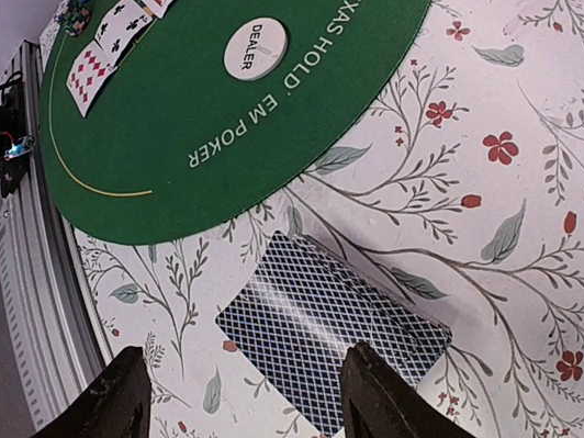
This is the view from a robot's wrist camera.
the white DEALER button at <255, 47> depth (from camera): 0.236 m
camera-to-face-down deck at <332, 333> distance: 0.145 m
object width the white DEALER button at <255, 47>: 0.048 m
straight-line distance the face-down deck at <332, 333> to the white DEALER button at <255, 47>: 0.177 m
